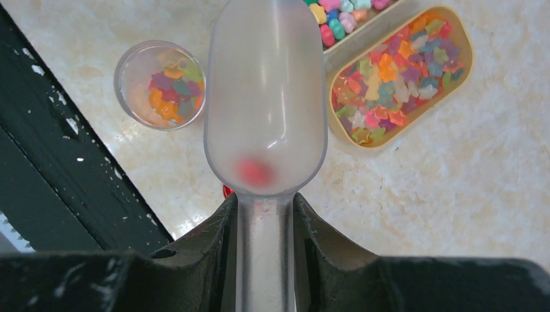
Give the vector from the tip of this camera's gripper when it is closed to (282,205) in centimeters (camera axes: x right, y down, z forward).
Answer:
(0.7, 0.1, -2.1)

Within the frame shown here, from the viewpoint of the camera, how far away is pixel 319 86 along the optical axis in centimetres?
13.6

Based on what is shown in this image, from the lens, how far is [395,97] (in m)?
0.347

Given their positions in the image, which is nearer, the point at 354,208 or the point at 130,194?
the point at 130,194

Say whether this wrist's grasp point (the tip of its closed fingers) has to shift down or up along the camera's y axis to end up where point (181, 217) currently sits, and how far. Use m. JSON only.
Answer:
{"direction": "down", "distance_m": 0.049}

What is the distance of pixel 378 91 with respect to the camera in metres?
0.345

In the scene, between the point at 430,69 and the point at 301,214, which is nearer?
the point at 301,214

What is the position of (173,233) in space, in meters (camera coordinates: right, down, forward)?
(-0.120, 0.089, 0.331)

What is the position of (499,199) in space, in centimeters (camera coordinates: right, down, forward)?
(34.9, 6.5, 43.1)

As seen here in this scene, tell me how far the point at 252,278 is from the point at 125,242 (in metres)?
0.257

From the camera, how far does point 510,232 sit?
1.464 feet

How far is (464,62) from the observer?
339mm

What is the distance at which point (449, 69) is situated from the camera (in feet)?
1.098

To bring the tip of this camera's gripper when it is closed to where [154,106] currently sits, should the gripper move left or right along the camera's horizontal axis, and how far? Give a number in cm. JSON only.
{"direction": "left", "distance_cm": 8.3}

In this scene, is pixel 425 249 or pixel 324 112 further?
pixel 425 249

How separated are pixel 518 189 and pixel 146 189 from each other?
1.778 ft

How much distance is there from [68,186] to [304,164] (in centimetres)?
29.2

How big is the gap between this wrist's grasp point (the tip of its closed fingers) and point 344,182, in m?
0.239

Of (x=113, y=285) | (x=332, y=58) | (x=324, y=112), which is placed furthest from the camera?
(x=332, y=58)

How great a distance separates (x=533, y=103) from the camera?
1.363ft

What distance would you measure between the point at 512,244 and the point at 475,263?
0.568m

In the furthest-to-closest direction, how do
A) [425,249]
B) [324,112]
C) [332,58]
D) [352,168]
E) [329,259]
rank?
[425,249] > [352,168] > [332,58] > [324,112] > [329,259]

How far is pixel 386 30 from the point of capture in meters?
0.346

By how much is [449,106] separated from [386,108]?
0.113 metres

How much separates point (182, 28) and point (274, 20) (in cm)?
21.3

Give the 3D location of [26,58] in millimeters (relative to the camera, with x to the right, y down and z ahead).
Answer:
(-244, -98, 272)

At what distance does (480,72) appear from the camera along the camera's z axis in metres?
0.388
